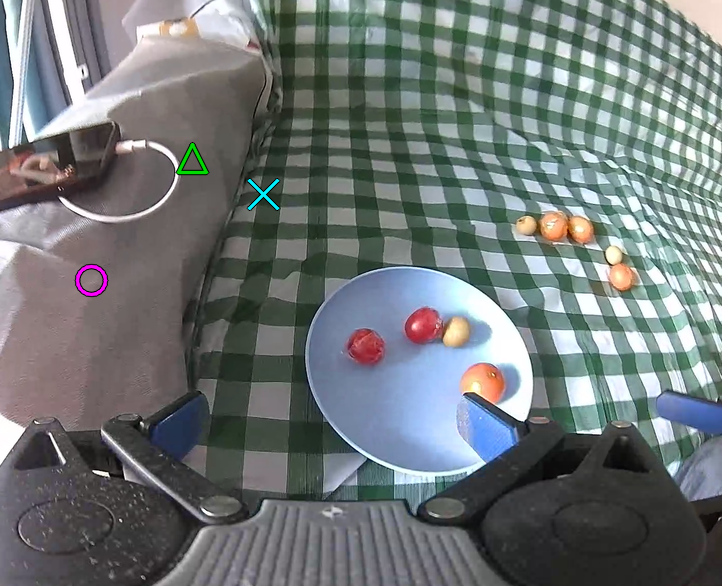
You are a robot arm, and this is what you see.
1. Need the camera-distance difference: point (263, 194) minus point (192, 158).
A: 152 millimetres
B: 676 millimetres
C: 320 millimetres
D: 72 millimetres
A
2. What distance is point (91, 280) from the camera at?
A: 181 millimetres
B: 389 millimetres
A
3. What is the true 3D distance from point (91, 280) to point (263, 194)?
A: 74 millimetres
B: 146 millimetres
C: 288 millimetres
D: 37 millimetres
C
